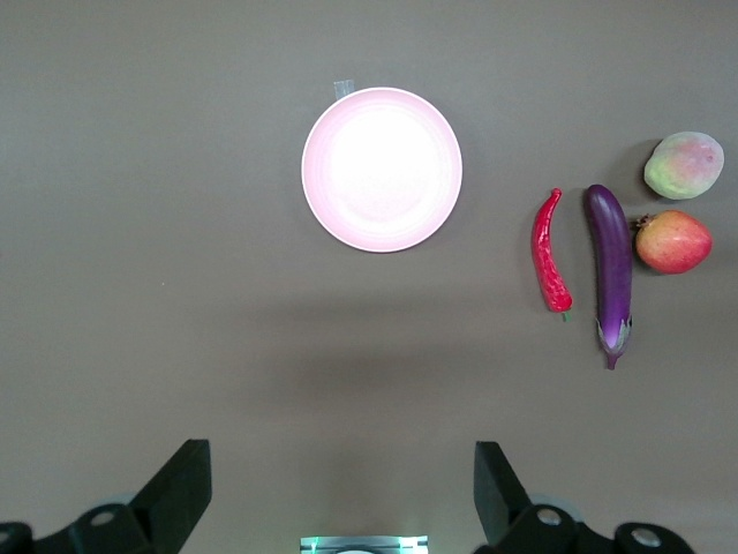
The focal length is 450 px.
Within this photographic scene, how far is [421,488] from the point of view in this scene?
25.63 inches

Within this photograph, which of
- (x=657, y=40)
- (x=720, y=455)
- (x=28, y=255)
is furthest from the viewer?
(x=720, y=455)

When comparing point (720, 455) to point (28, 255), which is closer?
point (28, 255)

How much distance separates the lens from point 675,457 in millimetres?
639

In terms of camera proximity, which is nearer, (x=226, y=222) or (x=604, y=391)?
(x=226, y=222)

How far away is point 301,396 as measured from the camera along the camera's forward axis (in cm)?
62.7

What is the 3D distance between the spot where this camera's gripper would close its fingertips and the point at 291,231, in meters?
0.45

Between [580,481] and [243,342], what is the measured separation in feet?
1.72

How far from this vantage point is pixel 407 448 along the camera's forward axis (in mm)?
639

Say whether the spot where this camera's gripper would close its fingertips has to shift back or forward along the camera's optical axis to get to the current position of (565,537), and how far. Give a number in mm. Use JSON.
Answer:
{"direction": "back", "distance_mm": 67}

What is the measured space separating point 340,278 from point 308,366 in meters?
0.13

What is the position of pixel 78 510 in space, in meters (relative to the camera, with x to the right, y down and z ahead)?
(-0.441, 0.343, 0.665)

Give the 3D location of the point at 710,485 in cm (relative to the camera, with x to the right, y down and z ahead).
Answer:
(49.3, 29.6, 64.7)

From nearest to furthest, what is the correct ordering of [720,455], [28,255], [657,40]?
[657,40] → [28,255] → [720,455]

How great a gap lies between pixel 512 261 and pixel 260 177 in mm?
346

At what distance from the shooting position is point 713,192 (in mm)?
571

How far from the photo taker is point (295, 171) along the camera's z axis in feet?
1.86

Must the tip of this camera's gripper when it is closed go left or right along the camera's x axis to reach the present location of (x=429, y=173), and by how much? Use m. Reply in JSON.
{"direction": "right", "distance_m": 0.081}

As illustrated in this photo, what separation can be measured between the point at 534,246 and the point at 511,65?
0.23 meters

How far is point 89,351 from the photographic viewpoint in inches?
24.32

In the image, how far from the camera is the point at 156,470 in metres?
0.65

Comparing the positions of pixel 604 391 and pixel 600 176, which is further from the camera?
pixel 604 391

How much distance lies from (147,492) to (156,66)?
0.57 metres

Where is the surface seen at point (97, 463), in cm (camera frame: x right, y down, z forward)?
(-40.4, 26.6, 65.0)

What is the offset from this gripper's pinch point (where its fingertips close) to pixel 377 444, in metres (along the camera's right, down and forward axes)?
(0.018, 0.171, 0.474)

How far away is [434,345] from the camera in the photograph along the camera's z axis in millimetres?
611

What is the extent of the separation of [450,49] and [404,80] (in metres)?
0.07
